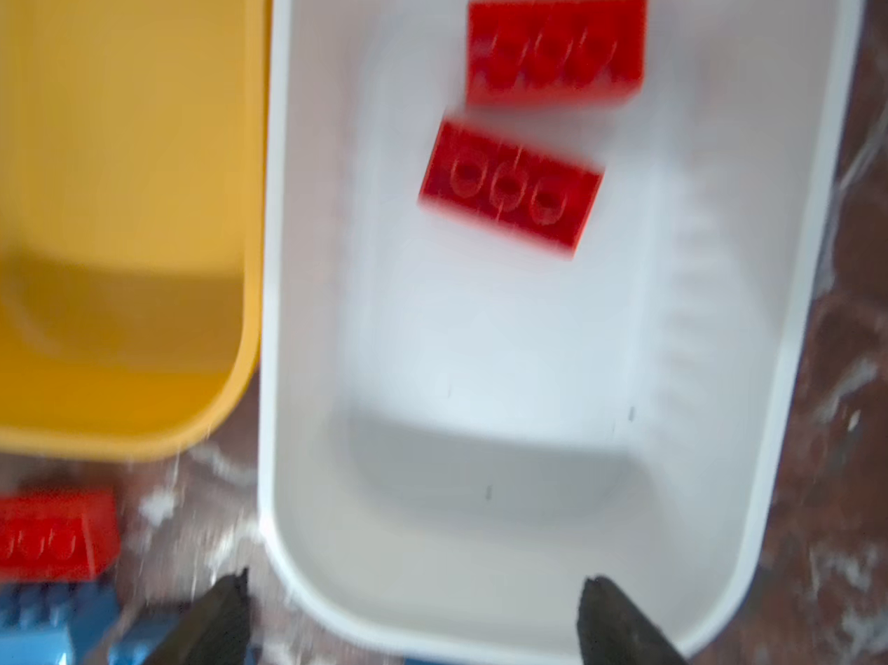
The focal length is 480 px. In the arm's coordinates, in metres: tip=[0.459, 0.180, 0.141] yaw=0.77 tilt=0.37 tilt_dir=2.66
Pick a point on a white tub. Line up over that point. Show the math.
White tub: at (526, 411)
Where the gripper would land: (435, 409)
Gap right in the picture ≈ 0.041 m
Gap up in the picture ≈ -0.001 m
Picture right, in the arm's axes = (cos(yaw), sin(yaw)) = (cos(0.77), sin(0.77)) = (0.718, 0.696)
Picture up, in the arm's axes = (-sin(yaw), cos(yaw)) = (-0.696, 0.718)
Move = gap right × picture right + gap up × picture up = 0.041 × (0.718, 0.696) + (-0.001) × (-0.696, 0.718) = (0.030, 0.028) m
New position = tip + move = (0.459, 0.180) + (0.030, 0.028) = (0.489, 0.208) m
Length of the move = √(0.030² + 0.028²) = 0.041 m
Lined up to begin with (within 0.02 m)? 0.041 ≥ 0.02, so no
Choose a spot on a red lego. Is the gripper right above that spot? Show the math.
Red lego: at (40, 537)
Where the gripper would land: (435, 409)
Gap right in the picture ≈ -0.187 m
Gap up in the picture ≈ -0.059 m
Picture right, in the arm's axes = (cos(yaw), sin(yaw)) = (cos(0.77), sin(0.77)) = (0.718, 0.696)
Picture up, in the arm's axes = (-sin(yaw), cos(yaw)) = (-0.696, 0.718)
Move = gap right × picture right + gap up × picture up = -0.187 × (0.718, 0.696) + (-0.059) × (-0.696, 0.718) = (-0.093, -0.173) m
New position = tip + move = (0.459, 0.180) + (-0.093, -0.173) = (0.366, 0.007) m
Length of the move = √((-0.093)² + (-0.173)²) = 0.196 m
Lined up (within 0.02 m)? 0.196 ≥ 0.02, so no
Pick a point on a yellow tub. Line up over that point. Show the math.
Yellow tub: at (26, 52)
Where the gripper would land: (435, 409)
Gap right in the picture ≈ -0.183 m
Gap up in the picture ≈ 0.151 m
Picture right, in the arm's axes = (cos(yaw), sin(yaw)) = (cos(0.77), sin(0.77)) = (0.718, 0.696)
Picture up, in the arm's axes = (-sin(yaw), cos(yaw)) = (-0.696, 0.718)
Move = gap right × picture right + gap up × picture up = -0.183 × (0.718, 0.696) + 0.151 × (-0.696, 0.718) = (-0.236, -0.019) m
New position = tip + move = (0.459, 0.180) + (-0.236, -0.019) = (0.223, 0.161) m
Length of the move = √((-0.236)² + (-0.019)²) = 0.237 m
Lined up to begin with (within 0.02 m)? 0.237 ≥ 0.02, so no
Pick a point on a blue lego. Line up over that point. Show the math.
Blue lego: at (40, 627)
Where the gripper would land: (435, 409)
Gap right in the picture ≈ -0.185 m
Gap up in the picture ≈ -0.098 m
Picture right, in the arm's axes = (cos(yaw), sin(yaw)) = (cos(0.77), sin(0.77)) = (0.718, 0.696)
Picture up, in the arm's axes = (-sin(yaw), cos(yaw)) = (-0.696, 0.718)
Move = gap right × picture right + gap up × picture up = -0.185 × (0.718, 0.696) + (-0.098) × (-0.696, 0.718) = (-0.065, -0.199) m
New position = tip + move = (0.459, 0.180) + (-0.065, -0.199) = (0.394, -0.019) m
Length of the move = √((-0.065)² + (-0.199)²) = 0.209 m
Lined up to begin with (within 0.02 m)? 0.209 ≥ 0.02, so no
